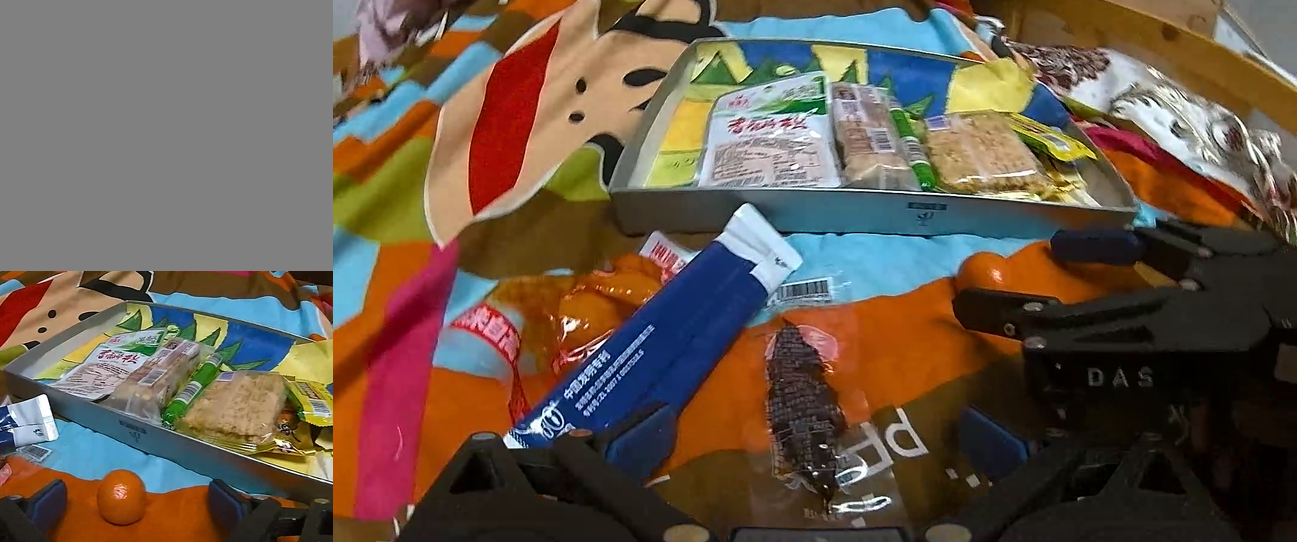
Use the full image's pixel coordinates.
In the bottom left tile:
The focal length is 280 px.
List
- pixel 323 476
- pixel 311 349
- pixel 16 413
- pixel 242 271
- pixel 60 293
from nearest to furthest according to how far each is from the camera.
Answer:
pixel 323 476 → pixel 16 413 → pixel 311 349 → pixel 60 293 → pixel 242 271

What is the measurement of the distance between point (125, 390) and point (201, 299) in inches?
11.15

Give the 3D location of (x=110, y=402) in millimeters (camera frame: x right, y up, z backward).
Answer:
(-48, 3, -236)

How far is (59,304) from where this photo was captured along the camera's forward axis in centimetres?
41.8

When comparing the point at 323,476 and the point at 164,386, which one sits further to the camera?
the point at 164,386

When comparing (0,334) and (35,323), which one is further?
(35,323)

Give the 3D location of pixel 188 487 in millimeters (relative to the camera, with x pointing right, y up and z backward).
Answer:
(15, -53, -178)

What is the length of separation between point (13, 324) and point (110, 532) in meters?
0.366

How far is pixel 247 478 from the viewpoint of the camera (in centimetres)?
17.3

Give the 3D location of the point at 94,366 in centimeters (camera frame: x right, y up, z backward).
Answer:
(-8.2, 4.6, -31.3)

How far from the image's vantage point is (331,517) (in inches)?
3.04

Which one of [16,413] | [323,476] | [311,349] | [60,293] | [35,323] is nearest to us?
[323,476]

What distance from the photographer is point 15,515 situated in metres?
0.072

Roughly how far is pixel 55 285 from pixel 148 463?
385mm

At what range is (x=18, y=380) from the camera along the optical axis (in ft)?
0.856

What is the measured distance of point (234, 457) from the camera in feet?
0.559

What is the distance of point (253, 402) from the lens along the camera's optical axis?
8.92 inches

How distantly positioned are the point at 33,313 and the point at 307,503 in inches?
17.32

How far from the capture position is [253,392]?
238mm

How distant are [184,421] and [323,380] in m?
0.200

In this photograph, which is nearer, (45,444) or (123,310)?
(45,444)

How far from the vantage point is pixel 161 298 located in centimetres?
45.9

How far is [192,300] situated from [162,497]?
36.4 cm
